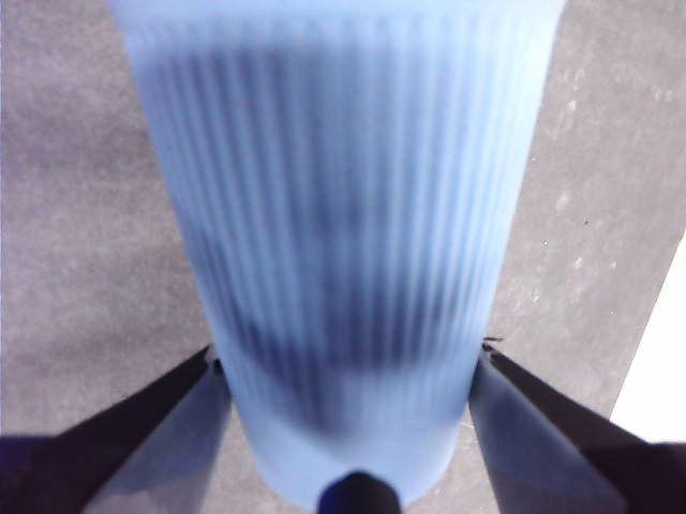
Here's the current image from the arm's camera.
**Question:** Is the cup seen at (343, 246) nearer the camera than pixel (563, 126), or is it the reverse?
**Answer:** cup seen at (343, 246)

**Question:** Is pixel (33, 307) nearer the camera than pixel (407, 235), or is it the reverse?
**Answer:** pixel (407, 235)

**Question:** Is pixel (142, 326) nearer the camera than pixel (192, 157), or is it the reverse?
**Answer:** pixel (192, 157)

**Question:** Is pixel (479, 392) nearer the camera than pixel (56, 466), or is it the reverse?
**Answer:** pixel (56, 466)

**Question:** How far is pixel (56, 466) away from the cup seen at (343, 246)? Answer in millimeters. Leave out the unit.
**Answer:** 44

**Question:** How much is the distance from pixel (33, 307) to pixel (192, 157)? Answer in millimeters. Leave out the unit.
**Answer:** 132

